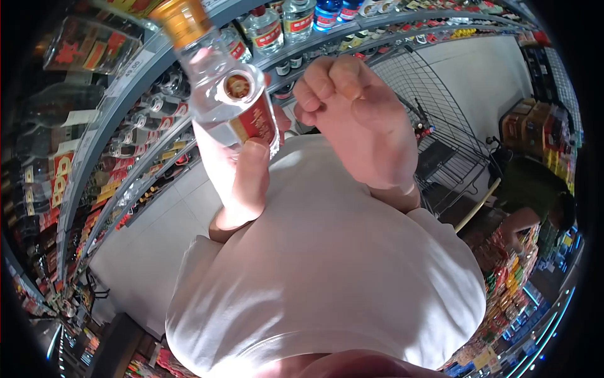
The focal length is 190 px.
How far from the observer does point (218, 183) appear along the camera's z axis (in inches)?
6.88

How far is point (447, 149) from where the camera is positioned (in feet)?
2.487

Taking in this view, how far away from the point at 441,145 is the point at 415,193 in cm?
79.6

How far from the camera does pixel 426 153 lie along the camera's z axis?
83.9 cm

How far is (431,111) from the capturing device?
79.8cm

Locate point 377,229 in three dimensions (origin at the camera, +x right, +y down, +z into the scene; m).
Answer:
(0.106, 0.049, 0.227)

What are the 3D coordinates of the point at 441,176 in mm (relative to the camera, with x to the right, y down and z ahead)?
(690, -69, 713)

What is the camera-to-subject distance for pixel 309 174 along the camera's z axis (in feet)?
1.169

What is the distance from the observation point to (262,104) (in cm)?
11.5

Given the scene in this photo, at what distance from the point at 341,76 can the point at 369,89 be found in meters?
0.033

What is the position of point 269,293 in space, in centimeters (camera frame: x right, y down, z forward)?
(-2.5, 10.7, 18.0)

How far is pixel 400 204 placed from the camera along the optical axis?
28.5 centimetres

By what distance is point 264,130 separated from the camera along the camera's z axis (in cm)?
13.4

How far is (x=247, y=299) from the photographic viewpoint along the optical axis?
18.2 cm
